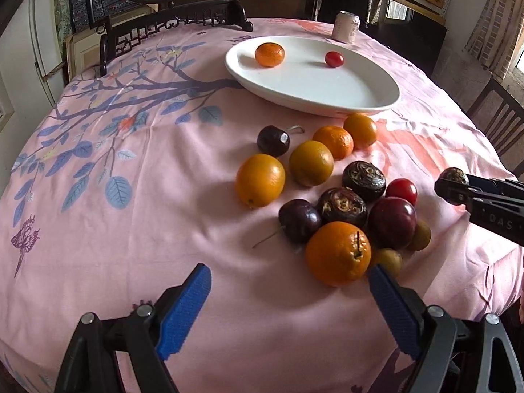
Q: Please check if the big orange mandarin located at x=338, y=253's width goes beyond 3 centimetres.
A: Yes
Q: Checking: how far is the pink cloth located at x=120, y=195 from my camera right now?
A: 15.6 centimetres
Q: How far are the white plate located at x=304, y=84 and the drink can located at x=346, y=23 from each other?
A: 35.6 centimetres
Q: Tell me how far into the scene the white plate located at x=304, y=84 sits, measured from the camera.
A: 27.9 centimetres
